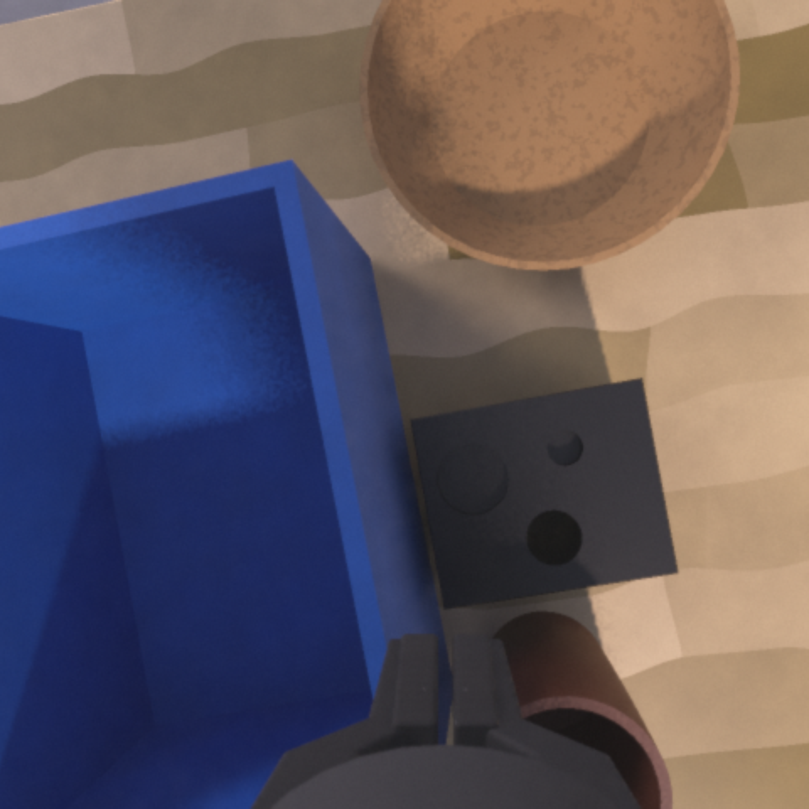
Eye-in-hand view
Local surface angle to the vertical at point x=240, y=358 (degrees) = 90
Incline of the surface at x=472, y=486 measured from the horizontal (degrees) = 0
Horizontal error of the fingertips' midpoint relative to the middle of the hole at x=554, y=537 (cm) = 3.7
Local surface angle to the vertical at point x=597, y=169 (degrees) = 90
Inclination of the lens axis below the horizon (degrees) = 83
